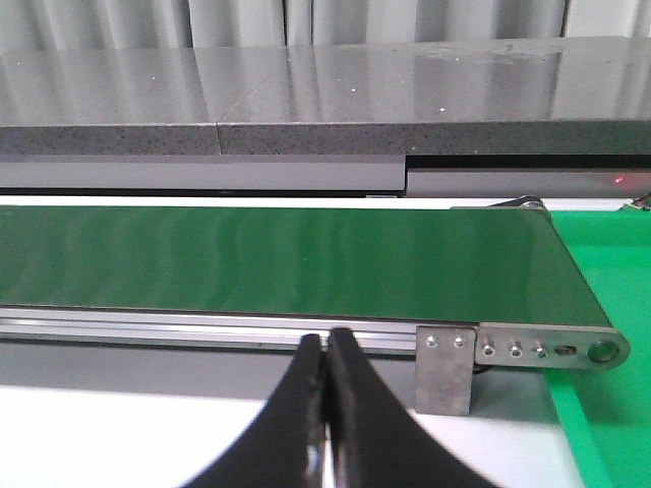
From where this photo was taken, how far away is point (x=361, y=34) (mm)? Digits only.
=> 952
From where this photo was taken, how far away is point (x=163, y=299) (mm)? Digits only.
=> 320
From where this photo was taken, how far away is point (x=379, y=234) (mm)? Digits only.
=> 376
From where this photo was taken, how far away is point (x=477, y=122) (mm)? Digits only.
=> 514
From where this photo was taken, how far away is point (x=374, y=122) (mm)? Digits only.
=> 530
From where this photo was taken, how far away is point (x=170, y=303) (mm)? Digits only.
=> 317
